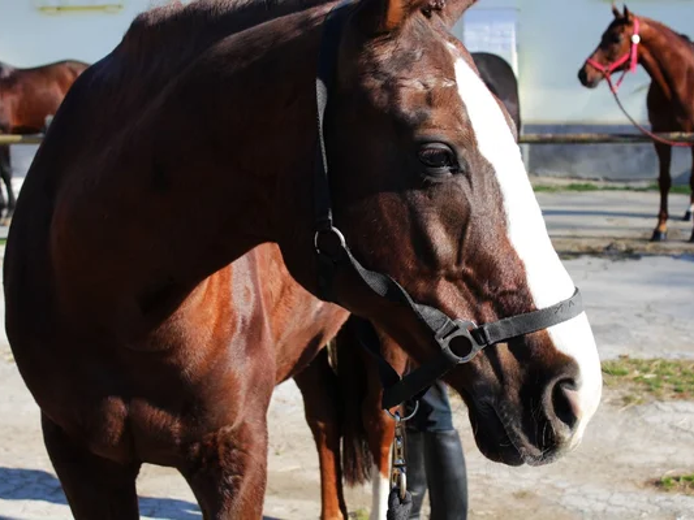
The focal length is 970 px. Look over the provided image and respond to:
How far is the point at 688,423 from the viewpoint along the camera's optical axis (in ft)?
14.3

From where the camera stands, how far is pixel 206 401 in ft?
6.97

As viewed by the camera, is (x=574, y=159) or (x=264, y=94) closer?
(x=264, y=94)

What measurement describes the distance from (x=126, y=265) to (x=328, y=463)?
5.86 ft

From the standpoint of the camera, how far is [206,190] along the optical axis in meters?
1.86

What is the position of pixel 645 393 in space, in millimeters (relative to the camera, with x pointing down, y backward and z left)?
(655, -4761, -1464)

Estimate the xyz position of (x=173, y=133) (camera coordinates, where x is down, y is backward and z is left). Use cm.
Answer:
(-24, -186, 33)

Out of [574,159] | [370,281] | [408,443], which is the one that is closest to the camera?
[370,281]

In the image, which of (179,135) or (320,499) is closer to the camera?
(179,135)

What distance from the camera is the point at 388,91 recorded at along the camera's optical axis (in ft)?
5.36

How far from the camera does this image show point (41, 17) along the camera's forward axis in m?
14.6

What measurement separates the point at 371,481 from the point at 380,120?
2317 mm

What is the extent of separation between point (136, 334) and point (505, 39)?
12.4 m

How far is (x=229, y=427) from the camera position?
7.10ft

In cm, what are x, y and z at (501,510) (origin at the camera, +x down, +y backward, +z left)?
(94, -363, -58)

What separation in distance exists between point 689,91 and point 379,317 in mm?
8248

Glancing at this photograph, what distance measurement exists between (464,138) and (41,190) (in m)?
1.11

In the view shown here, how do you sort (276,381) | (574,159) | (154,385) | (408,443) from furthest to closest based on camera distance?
(574,159) > (408,443) > (276,381) > (154,385)

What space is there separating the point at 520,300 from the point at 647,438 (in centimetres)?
293

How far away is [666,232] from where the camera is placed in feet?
29.8

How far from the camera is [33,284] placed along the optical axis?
2213 mm

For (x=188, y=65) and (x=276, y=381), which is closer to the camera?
(x=188, y=65)

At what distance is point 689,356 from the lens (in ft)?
17.4
